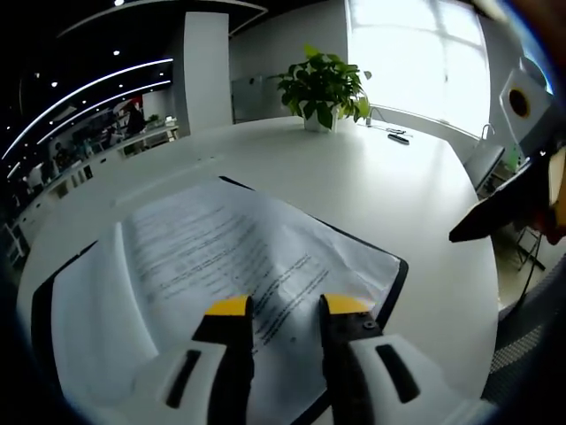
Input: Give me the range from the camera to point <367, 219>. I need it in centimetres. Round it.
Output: 21
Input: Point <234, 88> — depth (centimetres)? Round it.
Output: 284
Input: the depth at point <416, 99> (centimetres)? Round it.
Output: 139
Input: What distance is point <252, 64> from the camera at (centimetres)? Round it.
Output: 245
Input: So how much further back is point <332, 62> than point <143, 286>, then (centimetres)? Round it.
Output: 40
